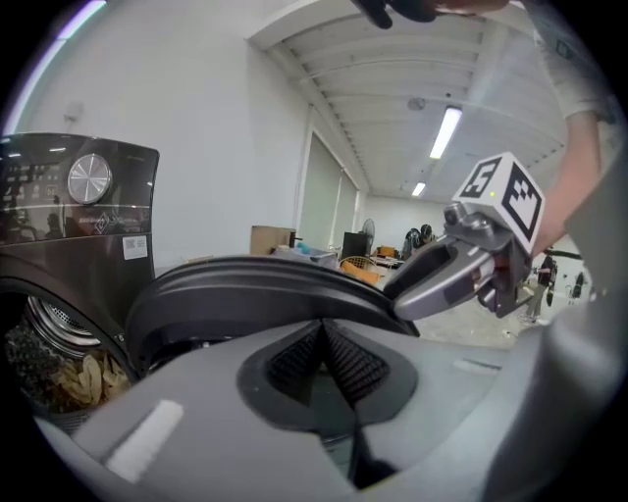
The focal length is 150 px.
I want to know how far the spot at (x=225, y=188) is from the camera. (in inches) Approx. 35.5 inches.
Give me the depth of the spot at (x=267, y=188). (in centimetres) Approx. 125.6 centimetres.
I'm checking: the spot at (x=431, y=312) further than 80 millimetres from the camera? Yes.
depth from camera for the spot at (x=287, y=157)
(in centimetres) Approx. 139.1 centimetres.
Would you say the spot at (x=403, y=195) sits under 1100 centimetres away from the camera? Yes.
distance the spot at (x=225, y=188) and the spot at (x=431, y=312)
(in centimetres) Approx. 119.5 centimetres.
